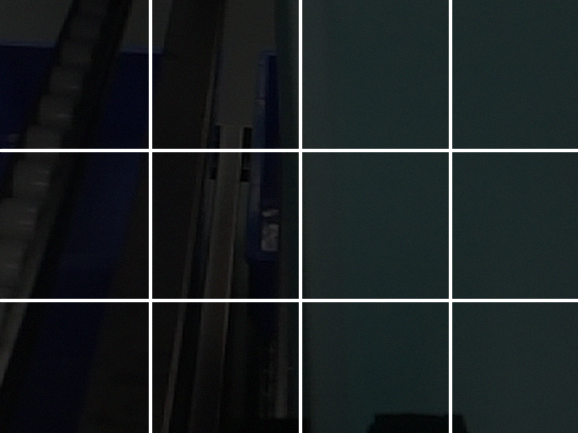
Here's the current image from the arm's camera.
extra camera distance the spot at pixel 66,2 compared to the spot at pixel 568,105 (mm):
637
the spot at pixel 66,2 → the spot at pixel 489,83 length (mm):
713
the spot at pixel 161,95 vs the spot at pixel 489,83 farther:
spot at pixel 161,95
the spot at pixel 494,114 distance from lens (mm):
212
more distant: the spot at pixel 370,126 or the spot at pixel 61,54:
spot at pixel 61,54
